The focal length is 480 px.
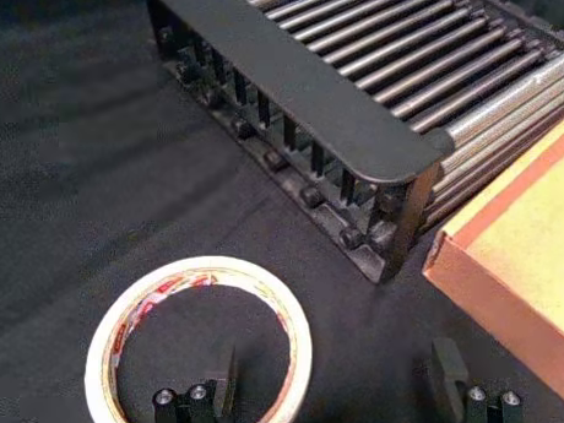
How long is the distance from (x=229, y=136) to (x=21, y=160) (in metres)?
0.12

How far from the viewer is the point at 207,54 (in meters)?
0.31

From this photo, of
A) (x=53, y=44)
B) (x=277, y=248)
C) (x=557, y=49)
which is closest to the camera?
(x=277, y=248)

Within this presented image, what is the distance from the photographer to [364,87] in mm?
304

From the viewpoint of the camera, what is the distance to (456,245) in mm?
200

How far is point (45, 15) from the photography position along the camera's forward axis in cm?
38.2

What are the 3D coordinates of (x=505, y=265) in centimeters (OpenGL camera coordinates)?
(11.2, -2.7, -23.4)

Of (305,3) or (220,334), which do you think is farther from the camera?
(305,3)

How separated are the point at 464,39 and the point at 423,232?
178 mm

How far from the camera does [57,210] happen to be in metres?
0.27

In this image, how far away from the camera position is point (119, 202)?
0.882ft

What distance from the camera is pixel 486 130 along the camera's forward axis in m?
0.20

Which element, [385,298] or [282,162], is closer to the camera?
[385,298]

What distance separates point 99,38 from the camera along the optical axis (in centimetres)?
36.2

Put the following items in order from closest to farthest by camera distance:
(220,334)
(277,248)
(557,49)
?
1. (220,334)
2. (277,248)
3. (557,49)

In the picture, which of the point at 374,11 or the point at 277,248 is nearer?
the point at 277,248

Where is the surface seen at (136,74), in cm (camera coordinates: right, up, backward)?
(-9.9, 9.4, -33.6)

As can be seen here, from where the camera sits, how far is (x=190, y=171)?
11.10 inches

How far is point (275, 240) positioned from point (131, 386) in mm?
94

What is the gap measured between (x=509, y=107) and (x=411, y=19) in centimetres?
17.7

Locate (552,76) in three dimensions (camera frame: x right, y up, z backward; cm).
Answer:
(12.2, 6.1, -20.9)

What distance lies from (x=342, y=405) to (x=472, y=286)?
0.08 metres

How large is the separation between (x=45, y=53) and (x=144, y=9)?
8.2cm
